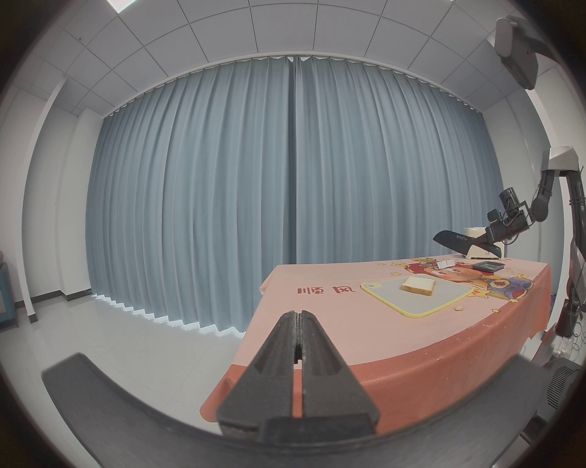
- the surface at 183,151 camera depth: 1178 millimetres
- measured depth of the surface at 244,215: 1187 millimetres
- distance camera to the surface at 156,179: 1180 millimetres
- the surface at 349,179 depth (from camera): 1166 millimetres
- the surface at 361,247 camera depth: 1173 millimetres
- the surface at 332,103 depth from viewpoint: 1157 millimetres
